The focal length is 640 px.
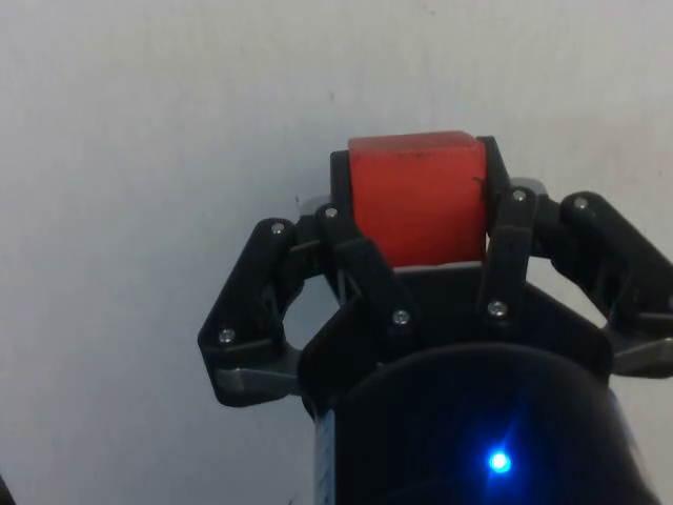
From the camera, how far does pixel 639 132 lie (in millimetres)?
377

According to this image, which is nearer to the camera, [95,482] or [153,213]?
[153,213]

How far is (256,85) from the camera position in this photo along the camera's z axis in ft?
1.253

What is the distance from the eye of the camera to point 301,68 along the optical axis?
377 mm

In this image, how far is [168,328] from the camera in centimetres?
44.9

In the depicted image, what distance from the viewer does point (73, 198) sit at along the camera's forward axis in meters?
0.416

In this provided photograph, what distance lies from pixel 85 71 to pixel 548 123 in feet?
0.908

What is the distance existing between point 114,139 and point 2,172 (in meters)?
0.079

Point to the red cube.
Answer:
[420, 206]

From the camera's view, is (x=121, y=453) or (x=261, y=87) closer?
(x=261, y=87)

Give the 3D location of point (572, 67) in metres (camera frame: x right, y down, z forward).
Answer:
(0.133, -0.111, 0.366)

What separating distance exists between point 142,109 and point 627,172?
0.295 meters

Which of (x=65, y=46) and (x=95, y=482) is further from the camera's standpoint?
(x=95, y=482)

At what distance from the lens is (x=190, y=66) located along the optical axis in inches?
15.00

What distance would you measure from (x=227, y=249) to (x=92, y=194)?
0.093m

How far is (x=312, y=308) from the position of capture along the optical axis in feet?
1.429

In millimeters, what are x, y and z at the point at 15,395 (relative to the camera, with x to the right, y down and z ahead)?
(-239, 97, 478)

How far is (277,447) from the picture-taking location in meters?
0.482
